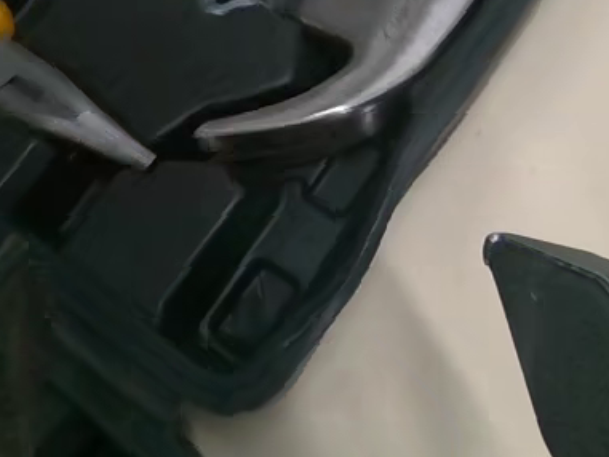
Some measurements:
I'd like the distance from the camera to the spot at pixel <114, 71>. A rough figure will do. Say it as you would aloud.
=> fifteen centimetres
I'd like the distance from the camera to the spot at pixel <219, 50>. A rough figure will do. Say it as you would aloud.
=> fifteen centimetres
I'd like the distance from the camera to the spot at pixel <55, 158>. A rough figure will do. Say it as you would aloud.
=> fifteen centimetres
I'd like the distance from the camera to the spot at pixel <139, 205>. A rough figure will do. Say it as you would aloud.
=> fourteen centimetres
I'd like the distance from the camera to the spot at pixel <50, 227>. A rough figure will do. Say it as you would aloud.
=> fifteen centimetres
